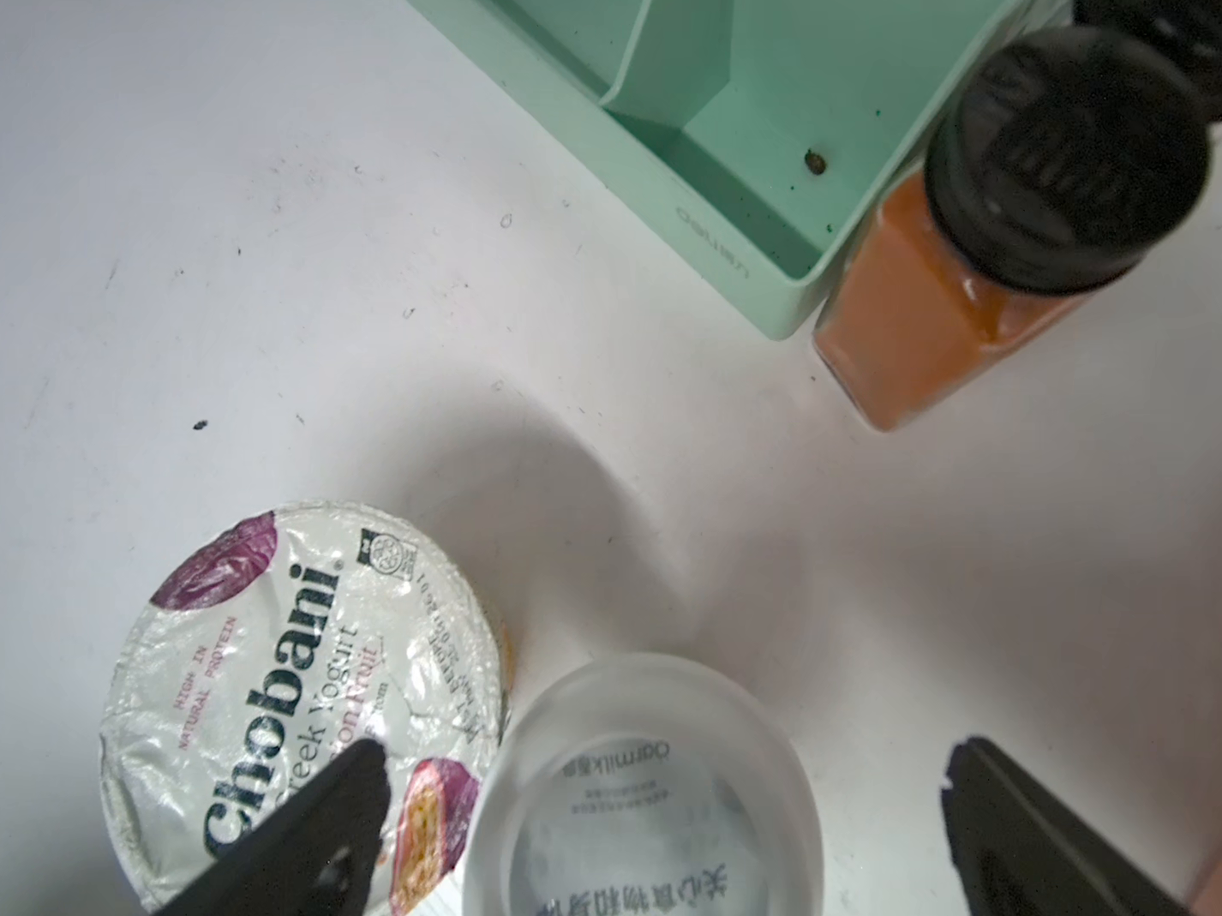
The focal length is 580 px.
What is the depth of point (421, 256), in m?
0.21
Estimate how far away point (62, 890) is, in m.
0.18
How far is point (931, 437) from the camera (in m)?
0.19
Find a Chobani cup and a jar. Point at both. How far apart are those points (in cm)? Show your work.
Chobani cup: pixel (312, 637), depth ≈ 13.9 cm
Jar: pixel (1060, 176), depth ≈ 9.8 cm
Difference in the image plane ≈ 17.5 cm
Depth difference = 13.9 - 9.8 = 4.1 cm
Total distance = sqrt(difference in the image plane^2 + depth difference^2) = sqrt(17.5^2 + 4.1^2) = 18.0 cm
